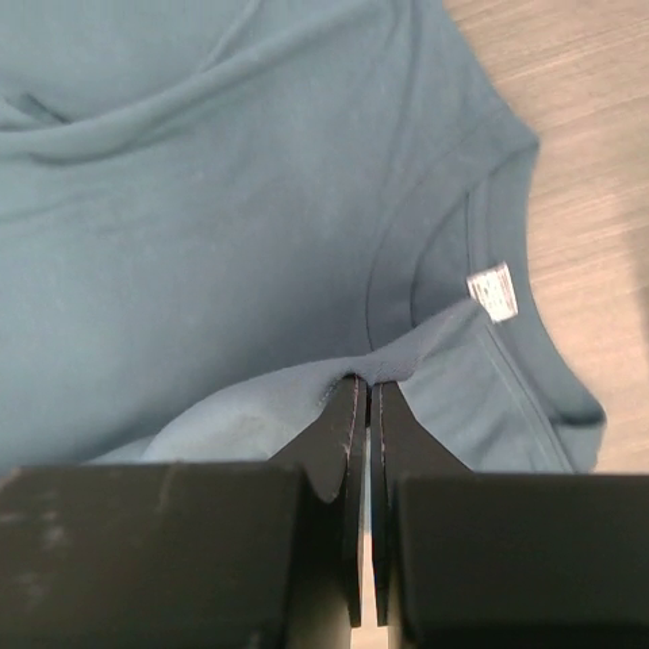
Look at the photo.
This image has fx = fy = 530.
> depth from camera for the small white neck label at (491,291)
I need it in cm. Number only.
29.6
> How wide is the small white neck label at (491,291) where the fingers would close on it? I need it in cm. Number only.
2.2
